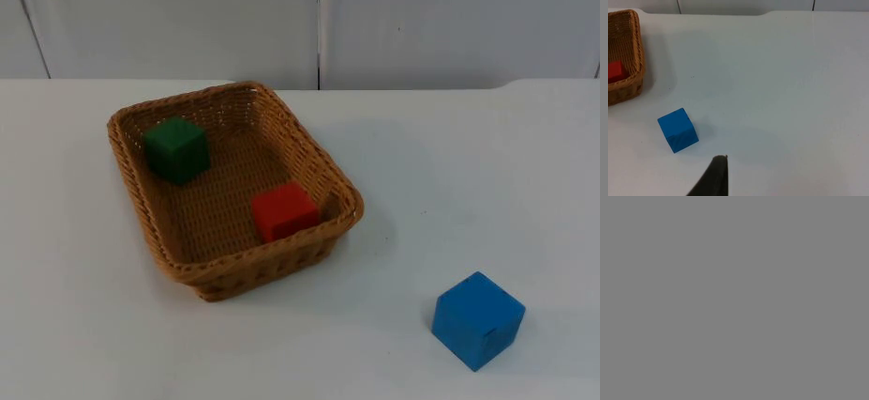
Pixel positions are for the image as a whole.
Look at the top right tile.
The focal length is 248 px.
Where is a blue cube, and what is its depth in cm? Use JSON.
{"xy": [677, 130], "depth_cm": 41.6}
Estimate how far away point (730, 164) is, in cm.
42.2
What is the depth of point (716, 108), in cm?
50.3
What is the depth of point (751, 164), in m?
0.420
